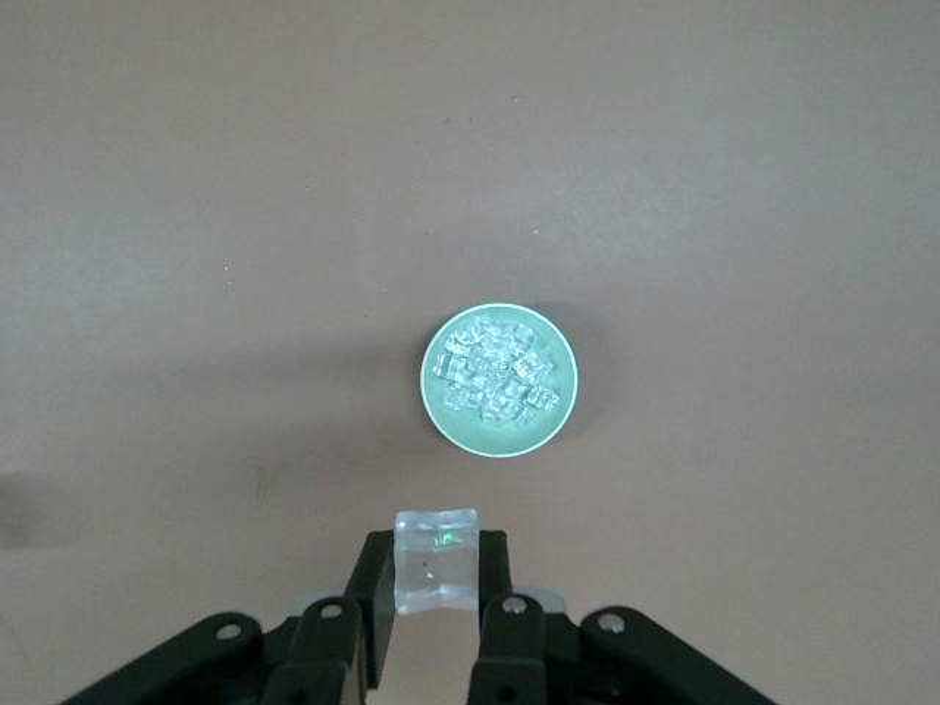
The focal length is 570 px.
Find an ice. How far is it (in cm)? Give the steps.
Pixel: (435, 542)
Edge pixels: (435, 511), (438, 606)
Span in the image = sqrt((438 - 435)^2 + (606 - 511)^2) = 95 px
Real span: about 2.3 cm
Depth = focal length * real span / span in the image = 570 * 2.3 / 95 = 13.8 cm
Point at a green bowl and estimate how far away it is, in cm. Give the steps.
Pixel: (494, 441)
Edge pixels: (420, 380), (576, 380)
Span in the image = 576 - 420 = 156 px
Real span: about 13.5 cm
Depth = focal length * real span / span in the image = 570 * 13.5 / 156 = 49.3 cm
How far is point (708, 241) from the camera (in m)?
0.513
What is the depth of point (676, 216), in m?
0.512
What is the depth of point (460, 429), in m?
0.515
